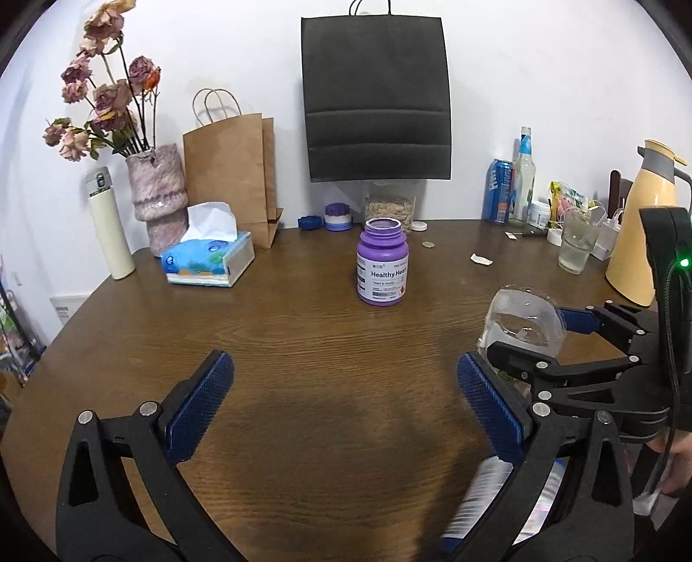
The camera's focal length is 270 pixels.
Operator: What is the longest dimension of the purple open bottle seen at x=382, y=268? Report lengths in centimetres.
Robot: 11.0
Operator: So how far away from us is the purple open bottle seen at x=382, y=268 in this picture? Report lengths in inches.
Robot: 12.0
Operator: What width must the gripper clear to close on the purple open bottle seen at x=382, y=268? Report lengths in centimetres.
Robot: 6.2
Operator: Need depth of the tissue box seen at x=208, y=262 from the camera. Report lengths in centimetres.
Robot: 35.9
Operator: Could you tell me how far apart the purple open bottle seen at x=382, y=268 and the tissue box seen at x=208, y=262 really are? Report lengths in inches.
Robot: 9.9
